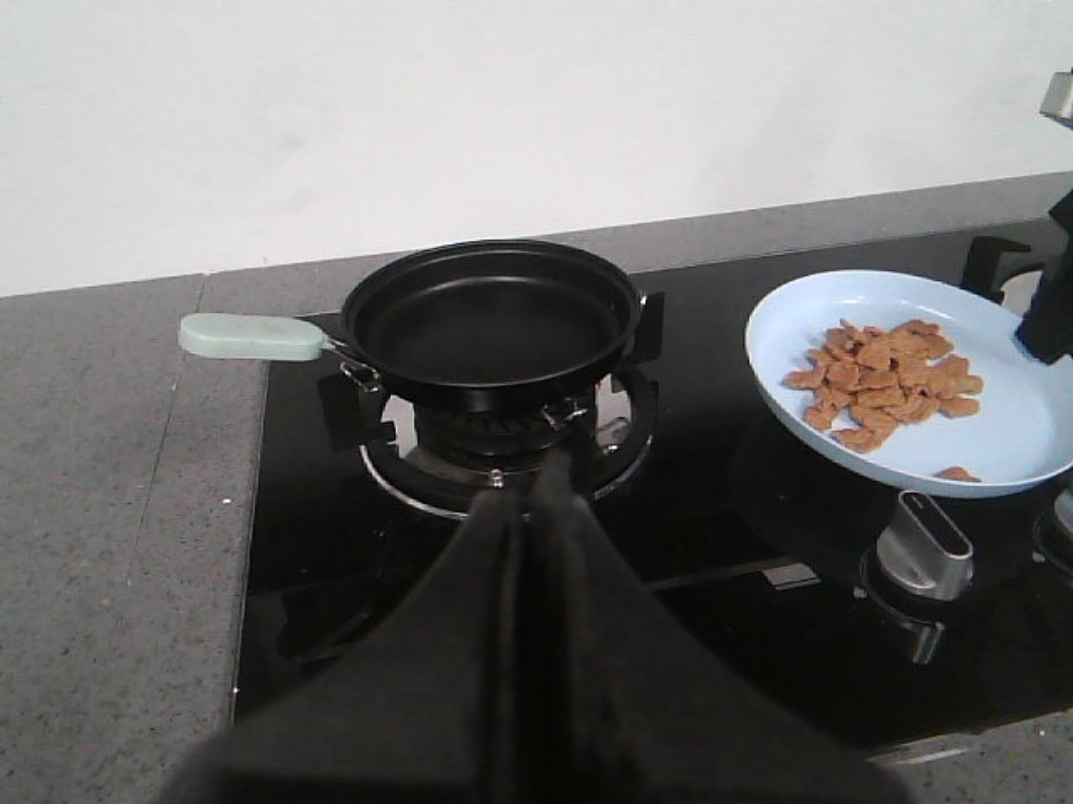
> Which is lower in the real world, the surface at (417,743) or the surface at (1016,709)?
surface at (1016,709)
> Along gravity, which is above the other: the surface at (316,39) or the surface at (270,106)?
surface at (316,39)
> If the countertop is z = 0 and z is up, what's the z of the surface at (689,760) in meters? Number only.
0.260
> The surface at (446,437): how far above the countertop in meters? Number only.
0.030
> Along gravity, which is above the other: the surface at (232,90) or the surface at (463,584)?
surface at (463,584)
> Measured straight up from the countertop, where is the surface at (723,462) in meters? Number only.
0.000
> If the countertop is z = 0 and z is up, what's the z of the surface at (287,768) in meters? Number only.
0.263
